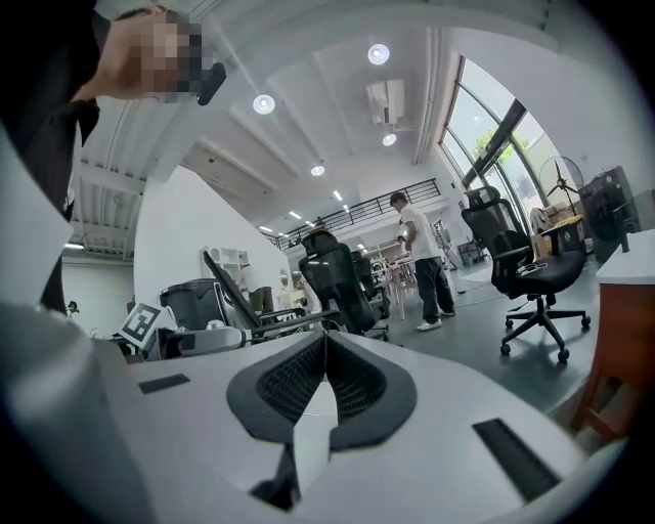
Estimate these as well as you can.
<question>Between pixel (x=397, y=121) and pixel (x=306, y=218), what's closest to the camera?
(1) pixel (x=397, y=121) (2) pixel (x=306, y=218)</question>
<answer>(1)</answer>
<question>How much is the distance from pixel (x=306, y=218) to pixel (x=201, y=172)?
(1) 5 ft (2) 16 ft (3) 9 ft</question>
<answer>(2)</answer>
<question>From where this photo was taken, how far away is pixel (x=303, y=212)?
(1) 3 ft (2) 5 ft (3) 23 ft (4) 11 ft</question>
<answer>(3)</answer>
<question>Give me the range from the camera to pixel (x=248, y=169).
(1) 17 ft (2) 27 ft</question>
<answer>(1)</answer>
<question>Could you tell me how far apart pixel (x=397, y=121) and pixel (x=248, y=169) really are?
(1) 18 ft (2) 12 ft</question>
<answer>(1)</answer>
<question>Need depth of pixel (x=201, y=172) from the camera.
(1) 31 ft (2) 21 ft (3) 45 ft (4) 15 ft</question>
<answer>(4)</answer>
